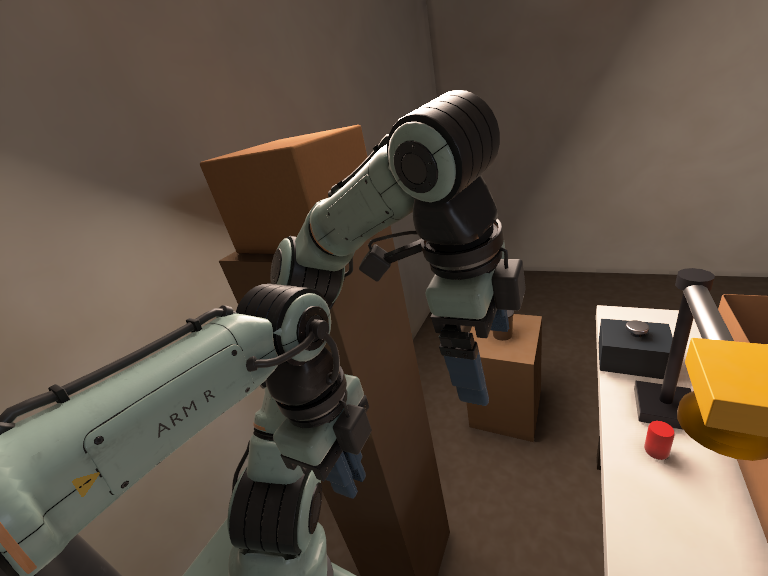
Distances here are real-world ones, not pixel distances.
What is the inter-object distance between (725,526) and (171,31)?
1635 mm

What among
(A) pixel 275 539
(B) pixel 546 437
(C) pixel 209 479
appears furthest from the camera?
(B) pixel 546 437

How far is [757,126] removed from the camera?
2034 millimetres

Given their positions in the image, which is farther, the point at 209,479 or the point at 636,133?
the point at 636,133

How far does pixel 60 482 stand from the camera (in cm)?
17.1

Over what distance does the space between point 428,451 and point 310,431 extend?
89.6 cm

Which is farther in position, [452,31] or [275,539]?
[452,31]

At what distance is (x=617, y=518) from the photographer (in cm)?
67.8

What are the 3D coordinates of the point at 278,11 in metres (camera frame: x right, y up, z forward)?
(-0.374, 0.980, 1.268)

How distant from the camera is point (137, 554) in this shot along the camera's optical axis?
0.94 metres

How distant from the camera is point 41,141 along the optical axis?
2.393 ft

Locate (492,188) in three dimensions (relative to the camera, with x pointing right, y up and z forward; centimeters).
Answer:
(86.0, 78.8, 283.5)

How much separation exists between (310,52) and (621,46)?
1890 millimetres

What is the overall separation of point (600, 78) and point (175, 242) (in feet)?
8.43

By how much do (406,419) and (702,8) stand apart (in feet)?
8.65

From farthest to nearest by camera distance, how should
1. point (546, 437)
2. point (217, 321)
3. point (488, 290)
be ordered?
point (546, 437), point (488, 290), point (217, 321)

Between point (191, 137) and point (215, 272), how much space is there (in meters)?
0.39

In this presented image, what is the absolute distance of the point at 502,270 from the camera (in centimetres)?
30.8

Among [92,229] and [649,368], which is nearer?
[92,229]

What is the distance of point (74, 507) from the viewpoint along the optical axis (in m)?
0.18

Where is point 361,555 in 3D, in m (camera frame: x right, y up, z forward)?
(-0.074, -0.882, 1.180)

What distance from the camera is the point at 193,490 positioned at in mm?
1072

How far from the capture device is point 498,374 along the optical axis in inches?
60.74
